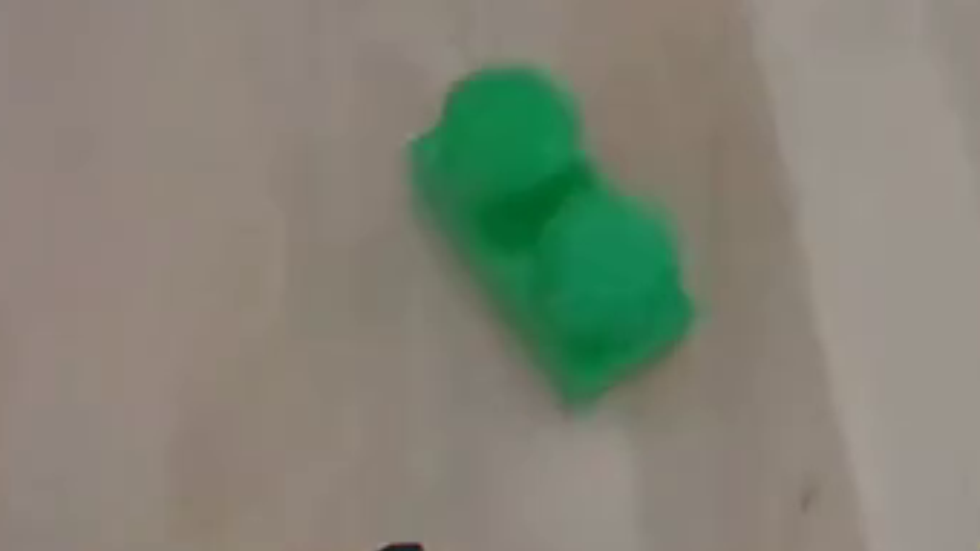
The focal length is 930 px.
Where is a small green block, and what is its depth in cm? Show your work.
Position in the image: (566, 246)
Edge pixels: (453, 90), (652, 359)
Span in pixels = √((652 − 453)² + (359 − 90)²) = 335 px
Physical span ≈ 6.5 cm
Depth = focal length × physical span / span in pixels = 930 × 6.5 / 335 = 18.0 cm
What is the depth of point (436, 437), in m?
0.19
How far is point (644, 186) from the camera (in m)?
0.21
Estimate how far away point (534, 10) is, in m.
0.22
